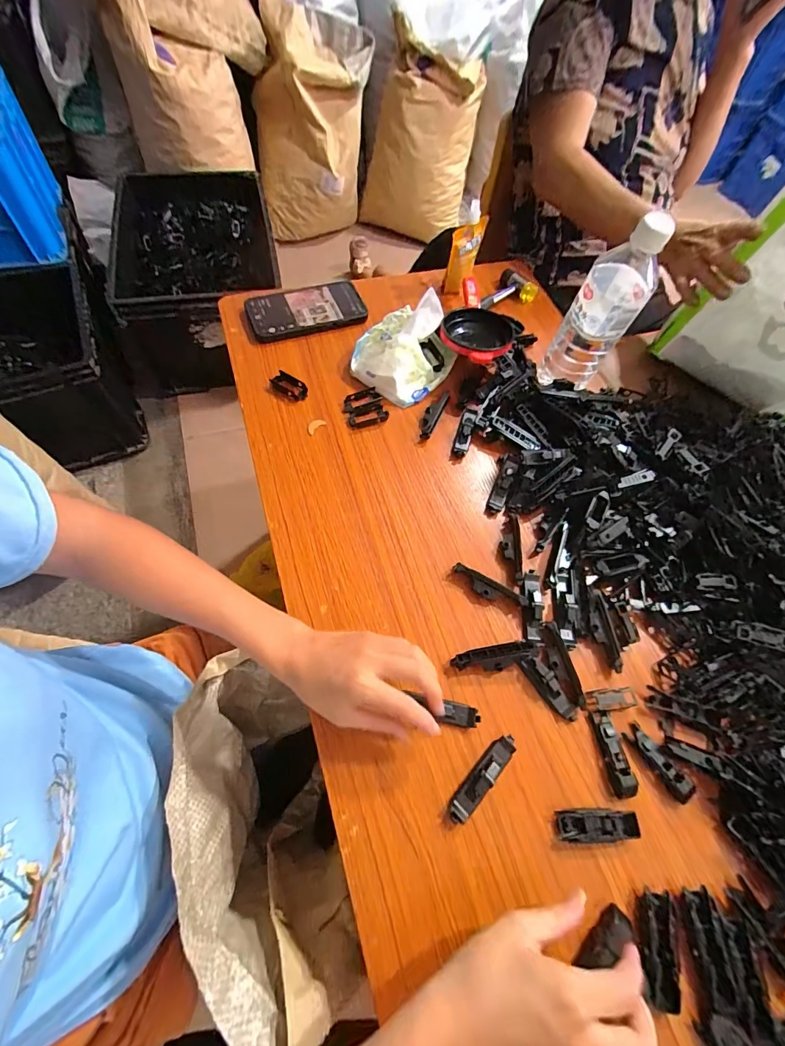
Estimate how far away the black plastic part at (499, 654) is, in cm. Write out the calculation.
Edges: (449, 665), (538, 648)
True size across the view ≈ 8.4 cm
Size in pixels = sqrt((538 - 449)^2 + (665 - 648)^2) = 91 px
Focal length ≈ 410 px
Distance = focal length * true size / size in pixels = 410 * 8.4 / 91 = 37.8 cm
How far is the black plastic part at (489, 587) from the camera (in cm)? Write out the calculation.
Edges: (450, 570), (521, 606)
True size across the view ≈ 8.0 cm
Size in pixels = sqrt((521 - 450)^2 + (606 - 570)^2) = 80 px
Distance = focal length * true size / size in pixels = 410 * 8.0 / 80 = 41.0 cm
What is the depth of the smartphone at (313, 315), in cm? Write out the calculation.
Edges: (247, 323), (362, 299)
True size across the view ≈ 16.5 cm
Size in pixels = sqrt((362 - 247)^2 + (323 - 299)^2) = 117 px
Distance = focal length * true size / size in pixels = 410 * 16.5 / 117 = 57.8 cm
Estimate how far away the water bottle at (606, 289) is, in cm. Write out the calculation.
Edges: (662, 210), (564, 381)
True size across the view ≈ 22.6 cm
Size in pixels = sqrt((662 - 564)^2 + (381 - 210)^2) = 197 px
Distance = focal length * true size / size in pixels = 410 * 22.6 / 197 = 47.0 cm
